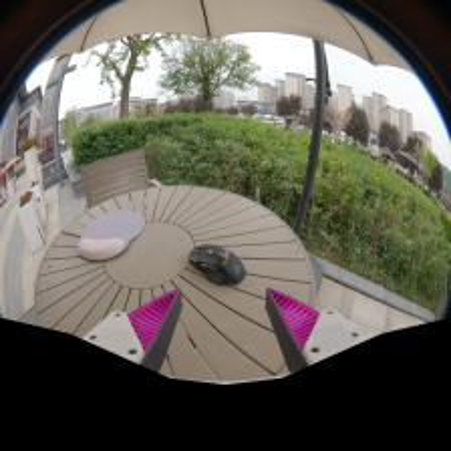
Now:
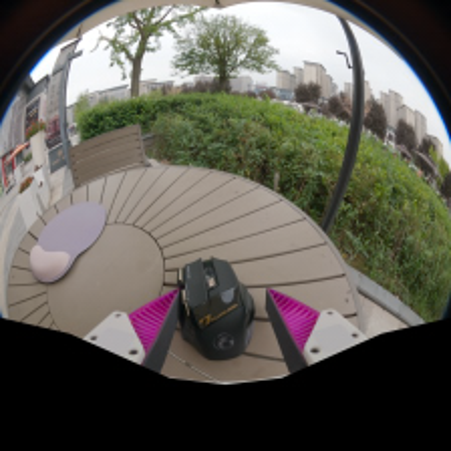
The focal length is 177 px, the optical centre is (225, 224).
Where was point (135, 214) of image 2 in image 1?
[166, 216]
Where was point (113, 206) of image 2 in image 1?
[147, 212]
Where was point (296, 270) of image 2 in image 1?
[265, 239]
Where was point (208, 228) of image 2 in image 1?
[214, 221]
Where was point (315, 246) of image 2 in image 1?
[277, 228]
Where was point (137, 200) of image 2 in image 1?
[164, 208]
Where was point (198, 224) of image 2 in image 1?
[208, 219]
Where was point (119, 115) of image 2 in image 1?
[112, 136]
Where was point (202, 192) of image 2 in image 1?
[206, 202]
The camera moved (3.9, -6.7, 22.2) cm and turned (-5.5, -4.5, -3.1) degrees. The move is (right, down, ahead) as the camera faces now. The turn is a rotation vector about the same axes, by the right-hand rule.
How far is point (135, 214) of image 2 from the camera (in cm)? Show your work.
Same point in image 1: (166, 216)
Lens distortion: too large to triangulate
Depth ≈ 32.6 cm
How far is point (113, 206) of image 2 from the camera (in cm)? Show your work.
Same point in image 1: (147, 212)
Lens distortion: too large to triangulate
Depth ≈ 34.5 cm
